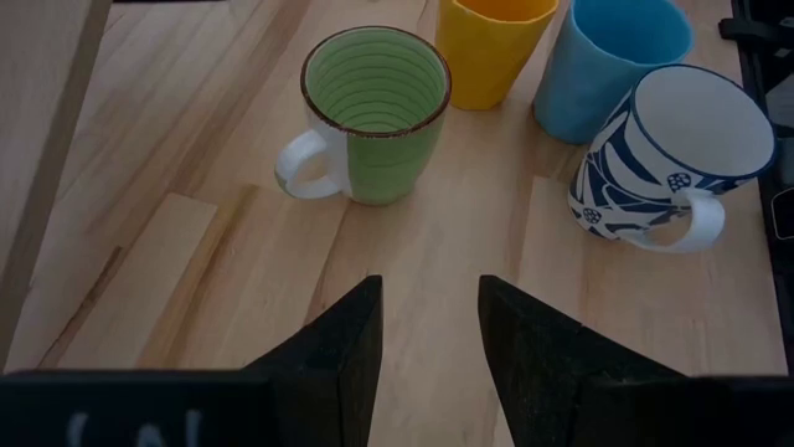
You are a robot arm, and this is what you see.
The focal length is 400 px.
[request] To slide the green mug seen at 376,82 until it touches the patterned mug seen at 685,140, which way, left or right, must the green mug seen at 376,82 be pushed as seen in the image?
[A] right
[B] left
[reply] A
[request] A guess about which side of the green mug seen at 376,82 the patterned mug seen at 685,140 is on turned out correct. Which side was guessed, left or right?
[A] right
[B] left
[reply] A
